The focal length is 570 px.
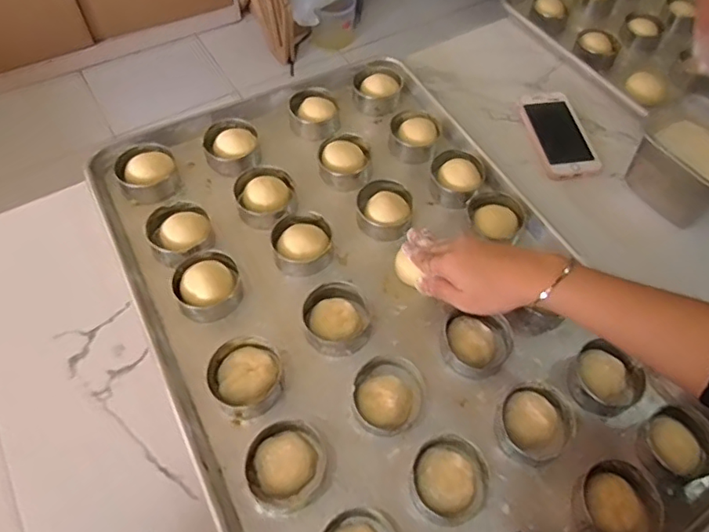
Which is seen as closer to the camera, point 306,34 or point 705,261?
point 705,261

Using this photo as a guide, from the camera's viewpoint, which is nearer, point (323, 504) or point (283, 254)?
point (323, 504)

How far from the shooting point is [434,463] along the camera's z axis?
1.569ft

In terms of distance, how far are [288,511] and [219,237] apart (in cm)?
27.2

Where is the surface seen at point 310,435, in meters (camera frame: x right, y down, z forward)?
(-0.034, 0.135, 0.497)

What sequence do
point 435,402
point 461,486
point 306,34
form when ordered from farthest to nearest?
1. point 306,34
2. point 435,402
3. point 461,486

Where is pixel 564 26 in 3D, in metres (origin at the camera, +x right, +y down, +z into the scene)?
(0.313, -0.357, 0.783)

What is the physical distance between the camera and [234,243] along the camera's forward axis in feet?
1.980

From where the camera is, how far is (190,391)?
525 mm

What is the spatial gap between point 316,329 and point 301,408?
6.8 cm

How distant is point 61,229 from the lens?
596mm

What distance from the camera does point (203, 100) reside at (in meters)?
1.842

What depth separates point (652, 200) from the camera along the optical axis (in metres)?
0.618

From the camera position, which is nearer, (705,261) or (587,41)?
(705,261)

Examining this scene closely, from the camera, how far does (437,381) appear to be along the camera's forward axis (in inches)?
20.80

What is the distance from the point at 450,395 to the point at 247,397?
0.176 metres

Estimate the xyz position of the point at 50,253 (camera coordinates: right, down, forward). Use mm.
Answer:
(-294, -17, 586)

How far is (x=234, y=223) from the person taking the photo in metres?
0.614

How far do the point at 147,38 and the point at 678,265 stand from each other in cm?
182.1

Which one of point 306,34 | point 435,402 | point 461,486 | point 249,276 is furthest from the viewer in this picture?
point 306,34

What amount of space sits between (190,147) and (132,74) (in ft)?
4.486

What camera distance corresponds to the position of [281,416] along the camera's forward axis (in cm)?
51.6

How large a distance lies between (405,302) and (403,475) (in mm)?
155
